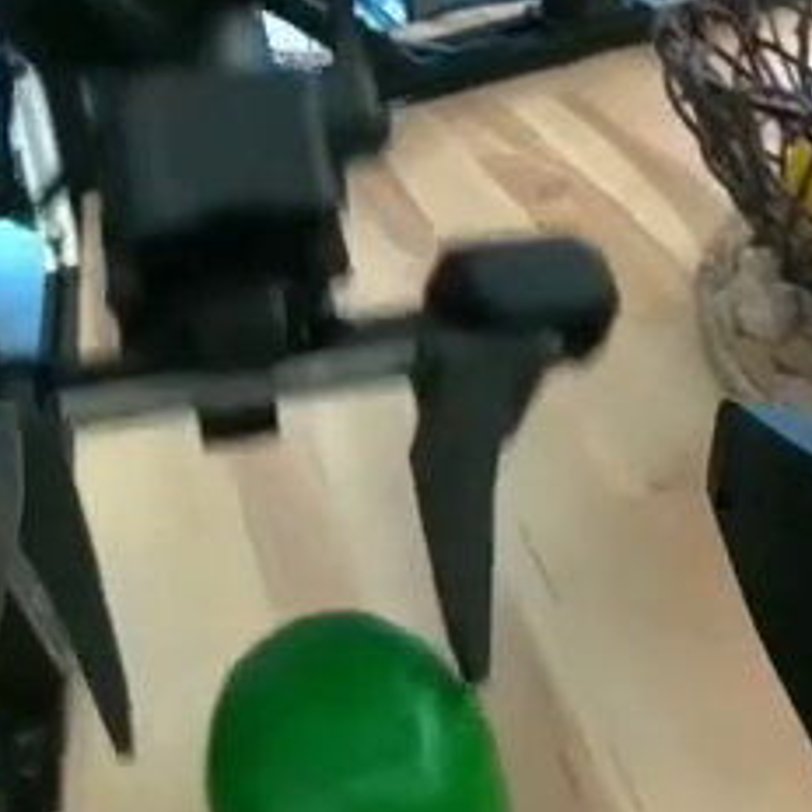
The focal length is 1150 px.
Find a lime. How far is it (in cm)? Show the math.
Pixel: (358, 764)
Endpoints: (208, 757), (498, 757)
Apparent size = 498 - 208 = 290 px
Real size ≈ 6.1 cm
Depth = focal length × real size / apparent size = 1150 × 6.1 / 290 = 24.2 cm
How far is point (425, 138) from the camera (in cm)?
68.1
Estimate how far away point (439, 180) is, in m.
0.623
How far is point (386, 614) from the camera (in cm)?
33.4
